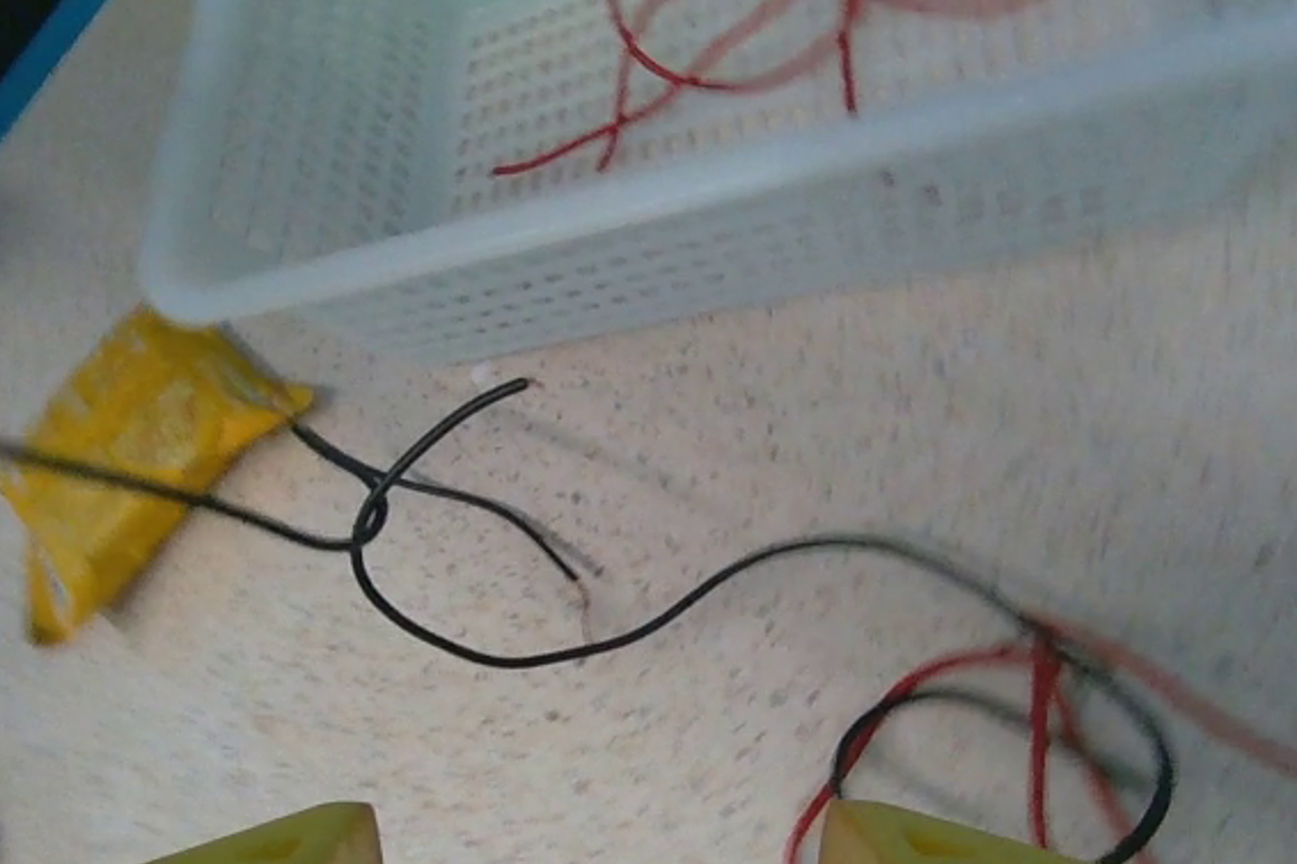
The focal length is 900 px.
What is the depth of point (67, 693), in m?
0.37
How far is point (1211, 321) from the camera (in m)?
0.25
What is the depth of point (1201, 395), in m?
0.24
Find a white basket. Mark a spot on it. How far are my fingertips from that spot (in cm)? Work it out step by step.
Where the fingertips would meet: pixel (598, 848), depth ≈ 9.3 cm
White basket: pixel (356, 95), depth ≈ 36.0 cm
Forward = object depth − fingertip depth = 36.0 − 9.3 = 26.7 cm
Right of the fingertips ≈ -9.4 cm
Down from the fingertips ≈ -20.5 cm
Total distance = √(forward² + right² + down²) = √(26.7² + (-9.4)² + (-20.5)²) = 34.9 cm
